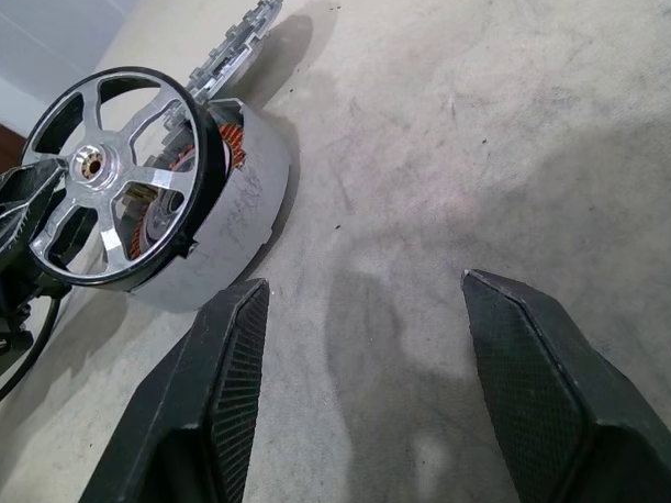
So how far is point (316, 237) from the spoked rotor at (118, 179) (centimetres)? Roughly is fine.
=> 8 centimetres.
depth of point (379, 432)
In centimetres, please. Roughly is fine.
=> 11 centimetres.
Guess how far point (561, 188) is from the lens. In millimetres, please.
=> 105 millimetres.
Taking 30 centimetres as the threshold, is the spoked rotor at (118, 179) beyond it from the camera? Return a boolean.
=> False
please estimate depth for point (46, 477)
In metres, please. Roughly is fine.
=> 0.20 metres.
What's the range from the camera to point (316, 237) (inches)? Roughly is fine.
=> 6 inches.
